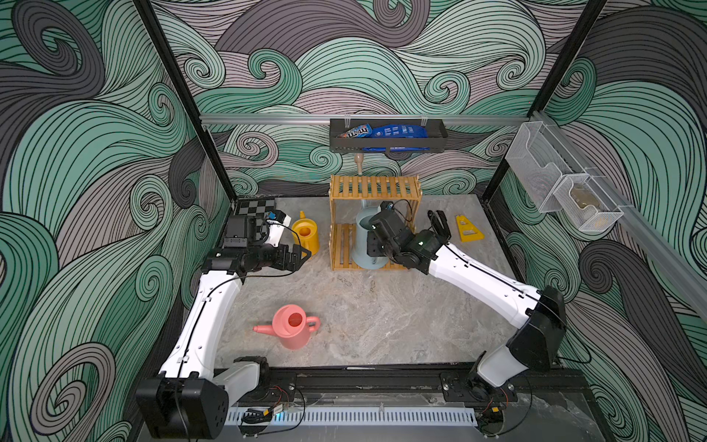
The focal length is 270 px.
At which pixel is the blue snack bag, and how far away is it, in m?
(388, 131), 0.939 m
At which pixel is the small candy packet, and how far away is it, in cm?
(362, 131), 93.4 cm
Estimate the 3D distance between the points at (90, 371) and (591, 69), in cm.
145.4
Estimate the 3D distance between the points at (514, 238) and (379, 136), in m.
0.686
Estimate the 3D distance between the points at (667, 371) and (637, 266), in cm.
22.2
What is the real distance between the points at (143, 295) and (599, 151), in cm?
129.7
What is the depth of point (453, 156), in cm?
110.9
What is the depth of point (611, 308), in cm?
69.3
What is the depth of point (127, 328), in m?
0.681
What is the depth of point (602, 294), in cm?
71.6
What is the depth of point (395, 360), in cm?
79.4
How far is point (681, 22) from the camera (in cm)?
54.9
